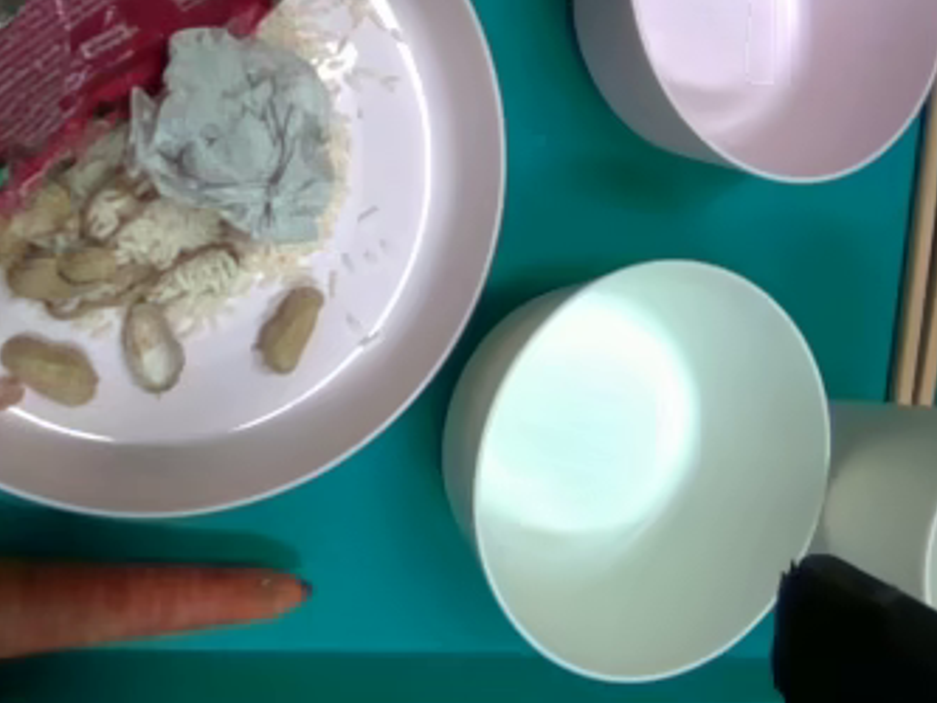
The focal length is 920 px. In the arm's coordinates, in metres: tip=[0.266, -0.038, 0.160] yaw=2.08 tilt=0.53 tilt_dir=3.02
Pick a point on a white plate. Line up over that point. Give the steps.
White plate: pixel (192, 451)
Going straight down, the gripper lands at: (141, 370)
Error right in the image ≈ 0.013 m
Error up in the image ≈ -0.022 m
Image right, in the arm's axes = (cos(yaw), sin(yaw)) = (cos(2.08), sin(2.08)) = (-0.487, 0.873)
Image up, in the arm's axes = (-sin(yaw), cos(yaw)) = (-0.873, -0.487)
Move = error right * image right + error up * image up = 0.013 * (-0.487, 0.873) + (-0.022) * (-0.873, -0.487) = (0.013, 0.022) m
Target = tip + move = (0.266, -0.038) + (0.013, 0.022) = (0.279, -0.016) m
Length of the move = sqrt(0.013^2 + 0.022^2) = 0.026 m
Lined up to begin with (within 0.02 m)? 0.026 >= 0.02, so no
